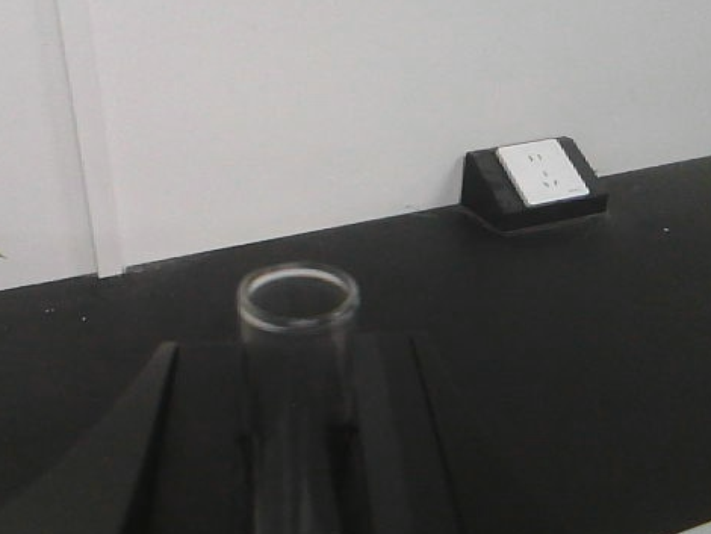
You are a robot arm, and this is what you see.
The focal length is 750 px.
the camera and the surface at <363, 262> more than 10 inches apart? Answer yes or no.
Yes.
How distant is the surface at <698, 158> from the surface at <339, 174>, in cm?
Approximately 55.3 centimetres.
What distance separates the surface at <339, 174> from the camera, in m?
About 0.854 metres.
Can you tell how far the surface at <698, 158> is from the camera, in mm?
The surface at <698, 158> sits about 1093 millimetres away.
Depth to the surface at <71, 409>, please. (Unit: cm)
Roughly 58.9 centimetres.
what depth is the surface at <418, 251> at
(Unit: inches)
Its depth is about 32.8 inches.
